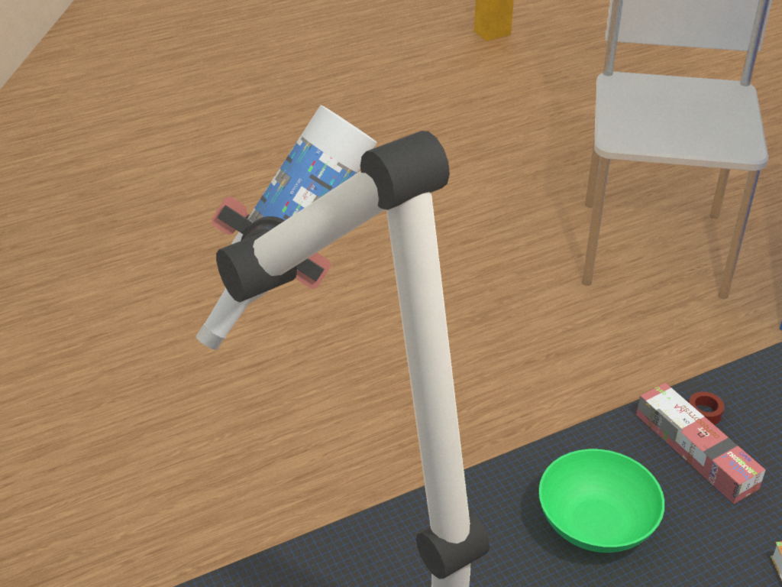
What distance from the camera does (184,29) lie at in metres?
4.363

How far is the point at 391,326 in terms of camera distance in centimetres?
304.5

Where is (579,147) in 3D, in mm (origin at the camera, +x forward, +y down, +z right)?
(3717, -484, 627)

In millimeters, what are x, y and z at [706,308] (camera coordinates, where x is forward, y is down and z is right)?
(3100, 41, 875)

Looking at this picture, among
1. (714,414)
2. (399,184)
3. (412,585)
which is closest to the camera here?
(399,184)

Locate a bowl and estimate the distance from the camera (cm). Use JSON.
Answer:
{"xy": [601, 500], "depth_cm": 144.1}

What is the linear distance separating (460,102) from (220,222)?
2.836m

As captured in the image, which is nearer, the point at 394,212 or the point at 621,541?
the point at 394,212

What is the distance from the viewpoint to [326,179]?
123.0cm

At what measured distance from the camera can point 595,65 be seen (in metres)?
4.140

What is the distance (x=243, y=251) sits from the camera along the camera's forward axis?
101.9 centimetres

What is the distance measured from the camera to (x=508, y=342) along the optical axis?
299.7 centimetres

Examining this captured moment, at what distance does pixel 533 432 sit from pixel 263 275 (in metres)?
1.825

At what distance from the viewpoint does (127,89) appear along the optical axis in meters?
4.012

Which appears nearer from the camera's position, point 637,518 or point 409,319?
point 409,319

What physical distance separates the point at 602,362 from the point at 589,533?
5.149ft

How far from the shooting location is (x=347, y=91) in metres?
4.000

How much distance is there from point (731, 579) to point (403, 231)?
0.688 m
